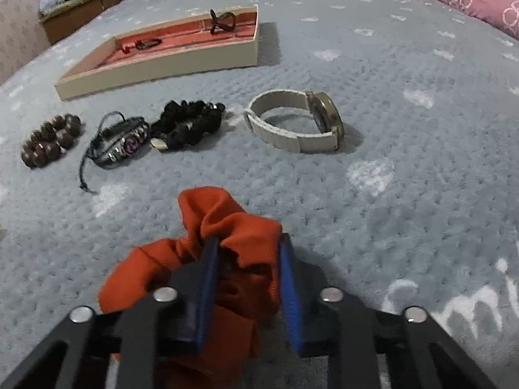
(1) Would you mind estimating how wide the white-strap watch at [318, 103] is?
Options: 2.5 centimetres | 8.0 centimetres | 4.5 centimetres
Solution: 8.0 centimetres
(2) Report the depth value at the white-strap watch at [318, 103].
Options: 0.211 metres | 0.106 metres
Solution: 0.211 metres
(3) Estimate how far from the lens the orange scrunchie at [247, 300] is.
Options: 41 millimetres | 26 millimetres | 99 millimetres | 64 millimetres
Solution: 99 millimetres
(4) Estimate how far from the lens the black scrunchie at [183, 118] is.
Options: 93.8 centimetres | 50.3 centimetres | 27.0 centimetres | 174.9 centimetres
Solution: 27.0 centimetres
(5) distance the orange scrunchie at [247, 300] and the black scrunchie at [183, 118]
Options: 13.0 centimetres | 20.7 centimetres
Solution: 20.7 centimetres
